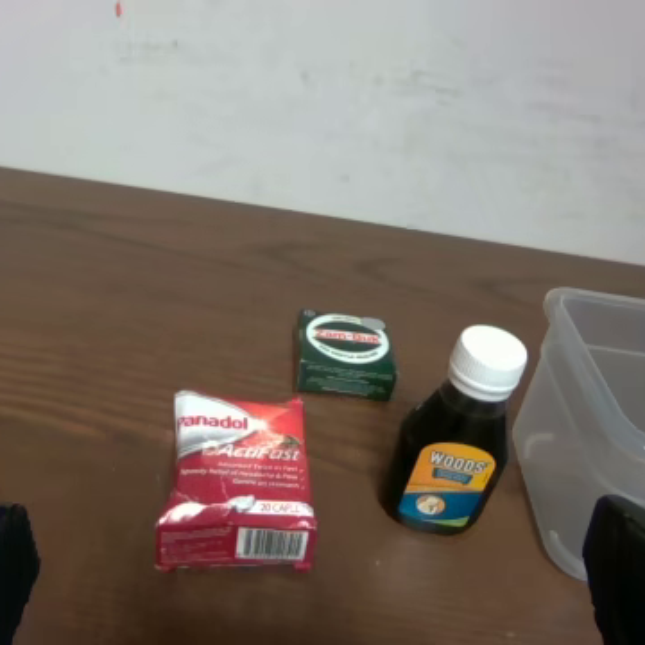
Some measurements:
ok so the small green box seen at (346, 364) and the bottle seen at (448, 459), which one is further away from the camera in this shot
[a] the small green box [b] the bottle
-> [a] the small green box
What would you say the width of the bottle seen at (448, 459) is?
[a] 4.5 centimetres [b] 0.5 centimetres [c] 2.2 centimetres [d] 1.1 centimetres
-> [a] 4.5 centimetres
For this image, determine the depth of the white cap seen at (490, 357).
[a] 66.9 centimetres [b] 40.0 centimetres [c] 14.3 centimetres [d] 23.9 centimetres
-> [d] 23.9 centimetres
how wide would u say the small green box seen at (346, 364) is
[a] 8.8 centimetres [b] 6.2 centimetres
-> [b] 6.2 centimetres
